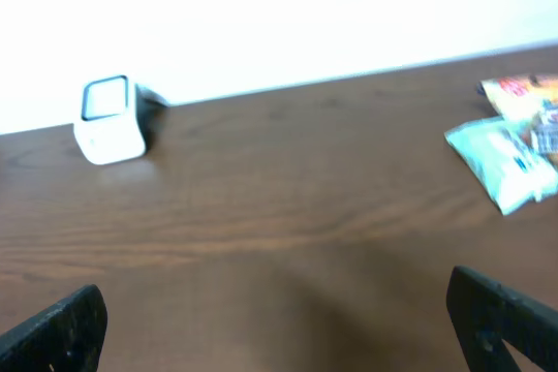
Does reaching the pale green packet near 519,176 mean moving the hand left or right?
Right for the pale green packet near 519,176.
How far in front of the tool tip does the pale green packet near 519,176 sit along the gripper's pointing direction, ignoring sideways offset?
Close to 22 centimeters.
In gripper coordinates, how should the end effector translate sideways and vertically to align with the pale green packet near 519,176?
It's 24 centimeters right and 5 centimeters down.
